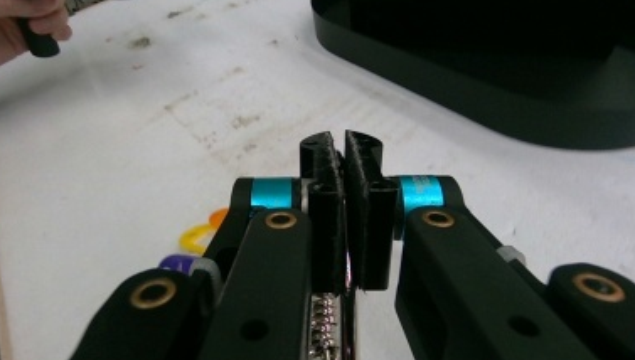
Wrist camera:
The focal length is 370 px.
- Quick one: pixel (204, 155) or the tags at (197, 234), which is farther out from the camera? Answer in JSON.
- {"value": "pixel (204, 155)"}
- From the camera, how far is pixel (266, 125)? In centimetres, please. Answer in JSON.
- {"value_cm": 26.3}
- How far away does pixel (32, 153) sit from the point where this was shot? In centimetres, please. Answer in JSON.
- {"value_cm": 28.1}
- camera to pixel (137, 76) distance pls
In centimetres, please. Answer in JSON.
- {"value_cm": 34.2}
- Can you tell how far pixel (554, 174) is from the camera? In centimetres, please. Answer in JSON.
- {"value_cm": 20.0}
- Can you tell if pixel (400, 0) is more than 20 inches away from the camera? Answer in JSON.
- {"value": false}
